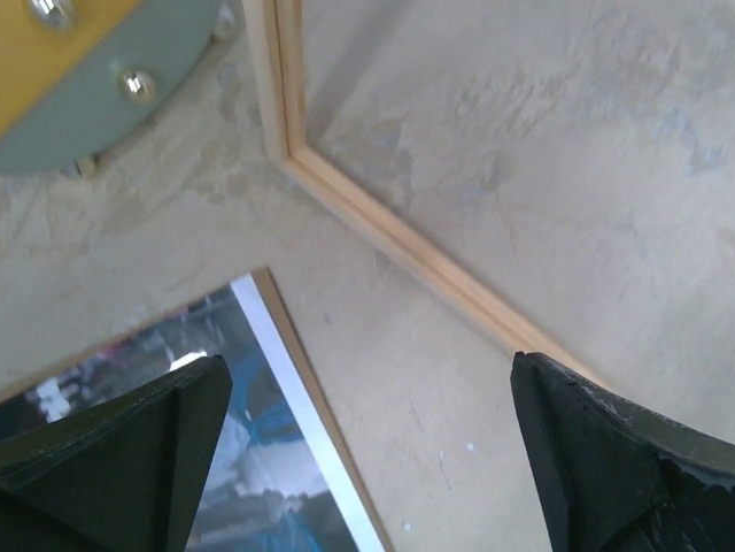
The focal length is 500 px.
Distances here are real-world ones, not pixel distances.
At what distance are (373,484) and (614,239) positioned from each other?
9.73 inches

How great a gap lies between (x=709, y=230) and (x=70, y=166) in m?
0.48

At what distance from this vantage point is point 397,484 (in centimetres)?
34.5

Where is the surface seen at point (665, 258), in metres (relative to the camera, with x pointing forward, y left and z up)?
(0.343, -0.216, 0.013)

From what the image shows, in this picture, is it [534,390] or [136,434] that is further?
[534,390]

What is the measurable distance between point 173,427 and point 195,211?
29.2cm

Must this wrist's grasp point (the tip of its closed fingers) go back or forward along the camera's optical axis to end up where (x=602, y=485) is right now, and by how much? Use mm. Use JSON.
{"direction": "back", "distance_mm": 58}

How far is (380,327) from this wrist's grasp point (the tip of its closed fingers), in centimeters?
21.1

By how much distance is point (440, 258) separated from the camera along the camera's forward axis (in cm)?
35.9

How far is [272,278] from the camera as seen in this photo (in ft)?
1.21

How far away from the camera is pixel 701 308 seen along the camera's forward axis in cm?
33.7

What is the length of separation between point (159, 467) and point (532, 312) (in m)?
0.29

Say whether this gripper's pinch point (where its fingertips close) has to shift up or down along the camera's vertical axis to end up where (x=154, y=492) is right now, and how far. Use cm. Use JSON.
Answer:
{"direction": "down", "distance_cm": 1.9}

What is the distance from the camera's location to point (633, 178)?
0.35 m

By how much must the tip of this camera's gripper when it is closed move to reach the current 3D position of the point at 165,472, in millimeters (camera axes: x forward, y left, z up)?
(-38, 46, -17)

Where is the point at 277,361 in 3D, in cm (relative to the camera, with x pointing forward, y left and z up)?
(35.8, 6.4, -6.1)

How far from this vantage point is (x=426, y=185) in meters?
0.37

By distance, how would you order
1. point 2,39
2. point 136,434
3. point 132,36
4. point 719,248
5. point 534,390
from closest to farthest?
point 136,434 → point 534,390 → point 2,39 → point 132,36 → point 719,248

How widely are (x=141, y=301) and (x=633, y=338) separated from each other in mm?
361

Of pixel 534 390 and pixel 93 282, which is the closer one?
pixel 534 390

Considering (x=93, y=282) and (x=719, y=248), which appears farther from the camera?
(x=93, y=282)

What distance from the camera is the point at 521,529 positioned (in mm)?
334

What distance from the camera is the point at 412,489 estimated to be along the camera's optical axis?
34.4cm

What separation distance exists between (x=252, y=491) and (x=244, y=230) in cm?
18.8

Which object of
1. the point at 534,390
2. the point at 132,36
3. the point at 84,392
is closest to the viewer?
the point at 534,390

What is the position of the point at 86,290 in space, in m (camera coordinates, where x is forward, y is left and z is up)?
(0.382, 0.210, -0.011)

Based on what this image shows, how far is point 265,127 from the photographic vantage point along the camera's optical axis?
36.2 centimetres
